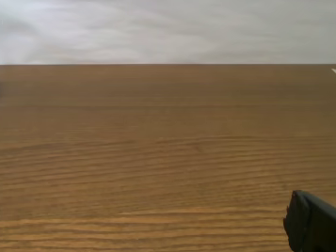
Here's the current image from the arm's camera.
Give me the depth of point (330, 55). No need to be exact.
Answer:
29 in
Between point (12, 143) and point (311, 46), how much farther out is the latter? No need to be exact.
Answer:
13 in
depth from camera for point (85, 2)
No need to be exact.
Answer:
21 in
